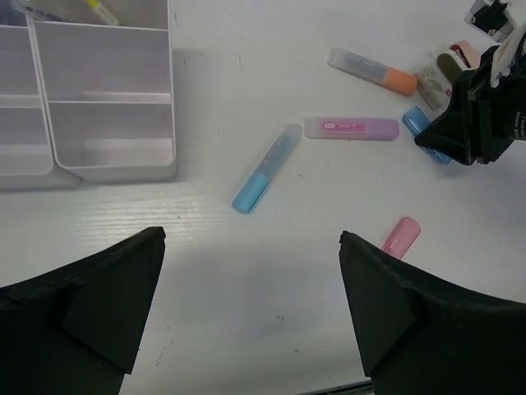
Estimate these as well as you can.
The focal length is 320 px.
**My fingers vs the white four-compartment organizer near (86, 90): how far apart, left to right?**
Left 17.7 cm

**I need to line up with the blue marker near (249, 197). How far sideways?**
Left 1.0 cm

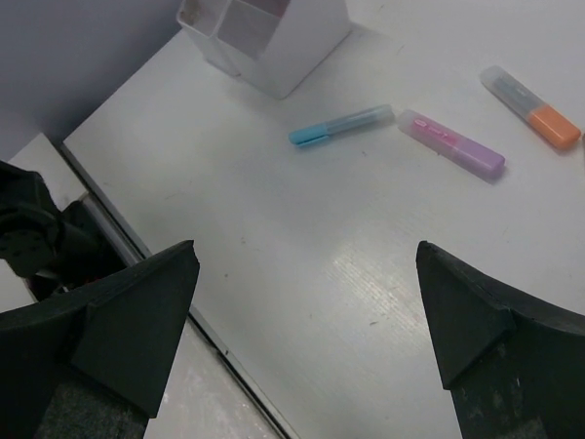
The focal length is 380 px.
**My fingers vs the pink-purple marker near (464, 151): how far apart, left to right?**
Right 14.0 cm

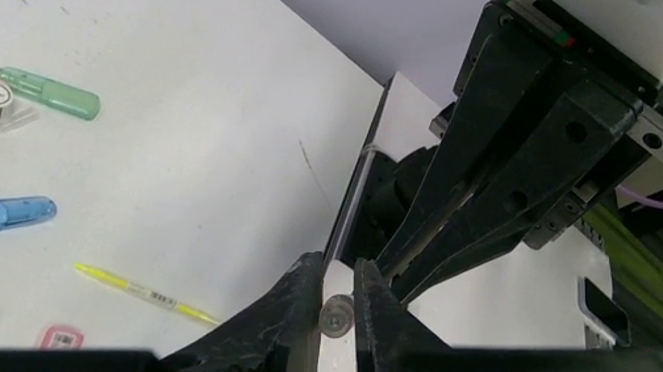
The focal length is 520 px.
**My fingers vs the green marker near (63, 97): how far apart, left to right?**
Left 27.2 cm

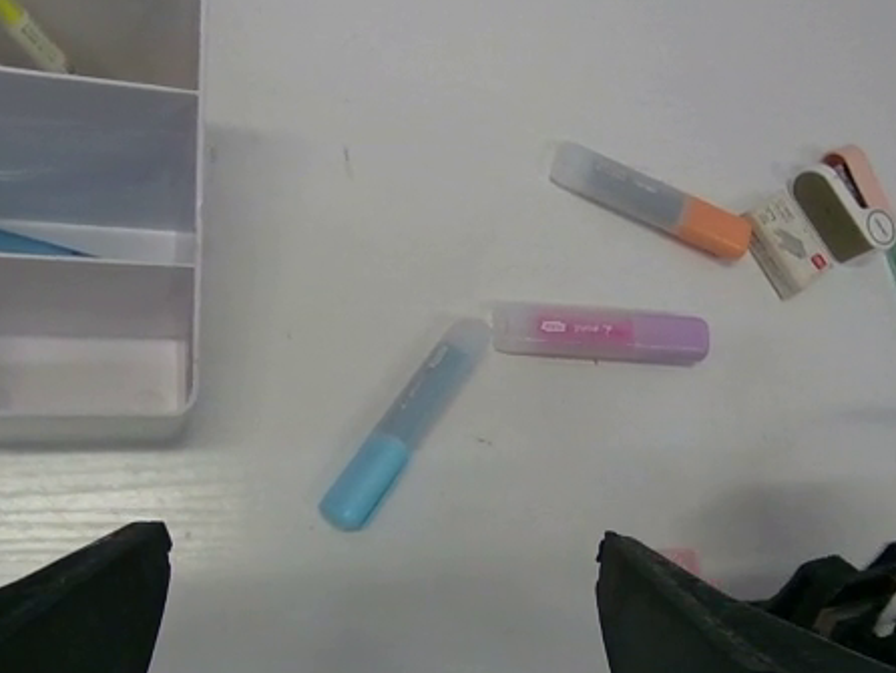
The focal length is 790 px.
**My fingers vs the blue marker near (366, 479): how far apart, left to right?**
Left 1.4 cm

